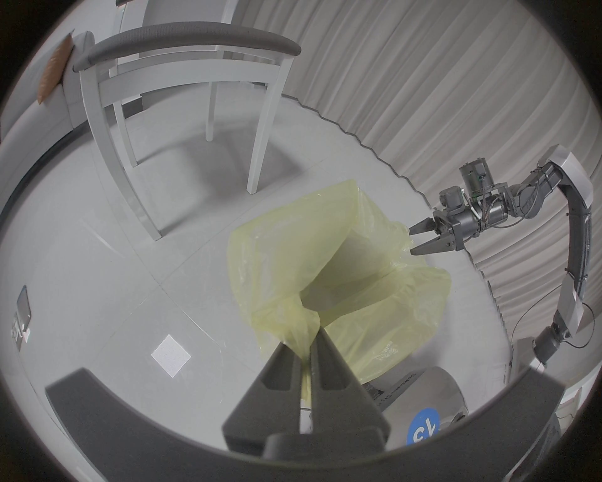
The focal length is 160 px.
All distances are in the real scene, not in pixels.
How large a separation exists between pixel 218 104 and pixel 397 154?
1358mm

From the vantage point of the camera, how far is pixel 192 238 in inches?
15.69

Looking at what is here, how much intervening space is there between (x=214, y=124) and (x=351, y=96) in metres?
1.06

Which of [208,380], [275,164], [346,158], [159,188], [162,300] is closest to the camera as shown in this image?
[208,380]

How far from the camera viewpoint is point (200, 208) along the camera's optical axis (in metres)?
0.45

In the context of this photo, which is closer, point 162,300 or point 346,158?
point 162,300

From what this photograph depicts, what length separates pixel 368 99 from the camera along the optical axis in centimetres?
90.0

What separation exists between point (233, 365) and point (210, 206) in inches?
17.50

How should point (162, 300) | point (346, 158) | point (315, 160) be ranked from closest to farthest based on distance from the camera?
point (162, 300), point (315, 160), point (346, 158)

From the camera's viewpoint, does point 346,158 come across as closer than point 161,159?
No

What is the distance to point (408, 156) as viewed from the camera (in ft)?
3.28

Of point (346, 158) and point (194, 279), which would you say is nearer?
point (194, 279)

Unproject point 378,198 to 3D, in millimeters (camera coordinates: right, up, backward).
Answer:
(433, 242, -840)

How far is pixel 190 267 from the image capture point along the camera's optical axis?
1.199 ft

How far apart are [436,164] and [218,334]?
1553 millimetres

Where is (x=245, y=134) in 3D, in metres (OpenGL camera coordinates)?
(-0.280, 0.535, -0.692)

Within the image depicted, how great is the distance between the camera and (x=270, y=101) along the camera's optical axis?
0.29m

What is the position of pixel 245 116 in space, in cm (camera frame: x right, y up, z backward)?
(-33.5, 75.4, -78.7)

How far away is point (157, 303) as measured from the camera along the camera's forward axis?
0.969 ft

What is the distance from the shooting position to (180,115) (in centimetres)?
61.1

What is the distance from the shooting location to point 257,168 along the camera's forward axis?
0.45 metres

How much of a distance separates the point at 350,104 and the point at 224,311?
155.6cm

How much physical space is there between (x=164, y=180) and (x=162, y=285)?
0.36 m
